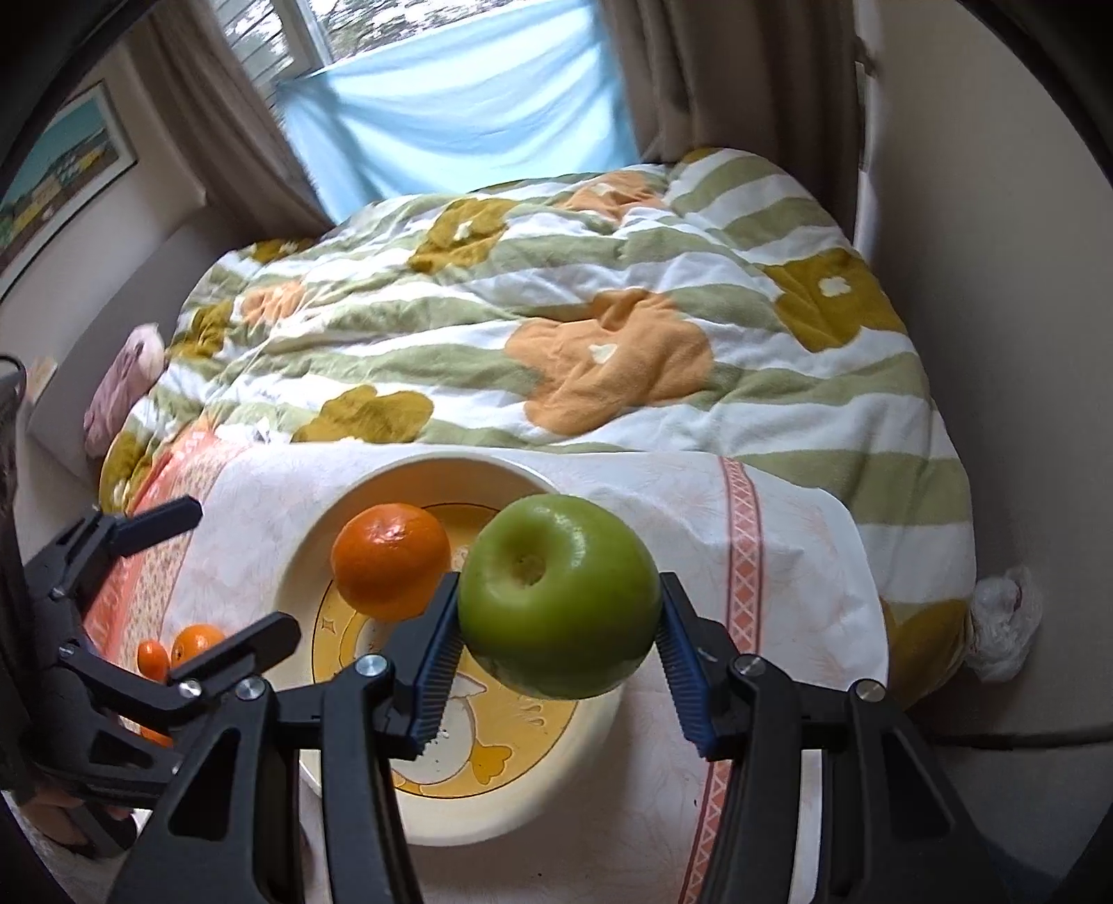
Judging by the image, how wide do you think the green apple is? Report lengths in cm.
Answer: It's about 5cm across.
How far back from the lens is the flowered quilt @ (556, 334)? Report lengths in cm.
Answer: It's 58cm away.
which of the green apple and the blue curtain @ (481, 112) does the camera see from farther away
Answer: Probably the blue curtain.
